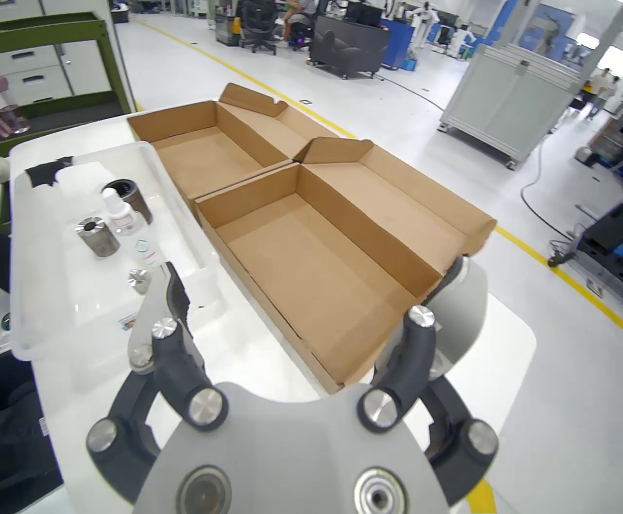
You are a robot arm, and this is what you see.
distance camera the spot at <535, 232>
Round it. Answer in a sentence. From the lens, the spot at <535, 232> is about 5 ft away.
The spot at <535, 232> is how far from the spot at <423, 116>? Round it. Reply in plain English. Straight-line distance, the spot at <423, 116> to the spot at <535, 232>: 5 ft.
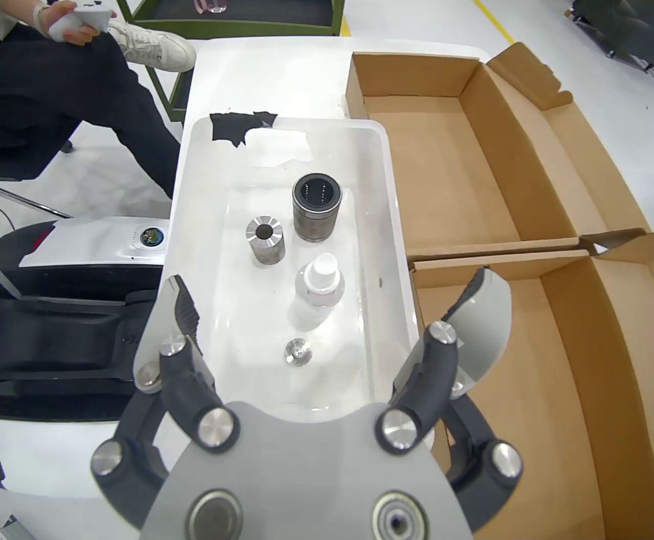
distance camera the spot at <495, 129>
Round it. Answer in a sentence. From the lens, the spot at <495, 129> is about 1 ft away.
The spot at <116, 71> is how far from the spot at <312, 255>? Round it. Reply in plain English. Straight-line distance, the spot at <312, 255> to the spot at <116, 71>: 2 ft.
